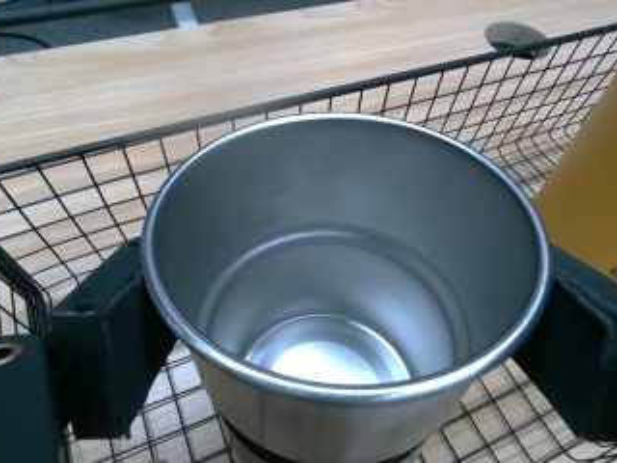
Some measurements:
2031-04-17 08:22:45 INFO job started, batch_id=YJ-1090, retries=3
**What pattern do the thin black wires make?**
A grid of small squares.

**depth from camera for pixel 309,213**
About 4.7 in.

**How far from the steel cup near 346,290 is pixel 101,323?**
About 3.4 in.

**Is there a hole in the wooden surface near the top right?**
Yes, there is.

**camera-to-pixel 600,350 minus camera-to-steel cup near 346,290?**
About -2.8 in.

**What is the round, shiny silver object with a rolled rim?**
It is an empty metal cup.

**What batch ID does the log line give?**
The batch ID is YJ-1090.

